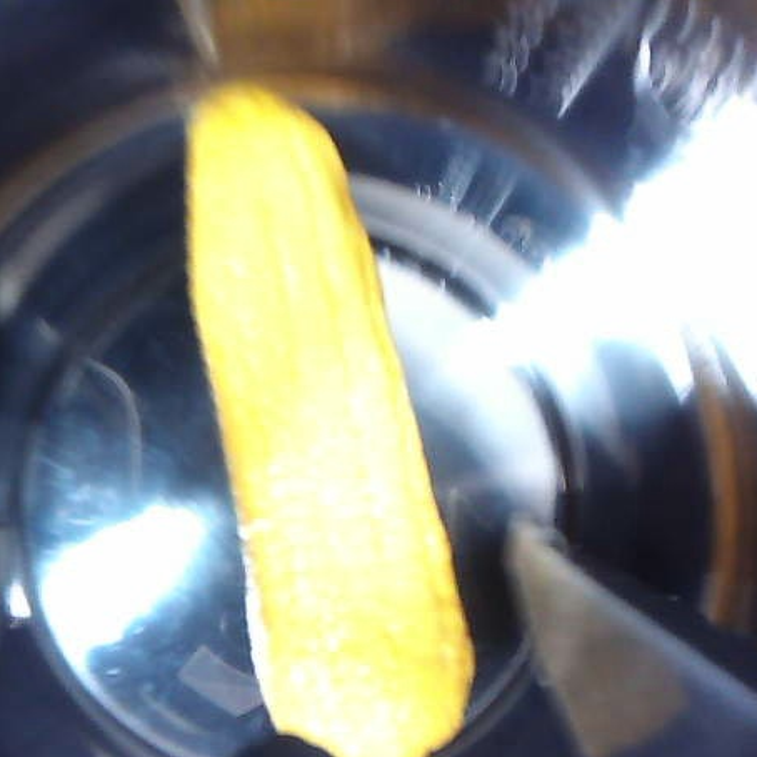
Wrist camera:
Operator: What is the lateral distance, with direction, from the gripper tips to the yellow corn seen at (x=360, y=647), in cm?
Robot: right 1.4 cm
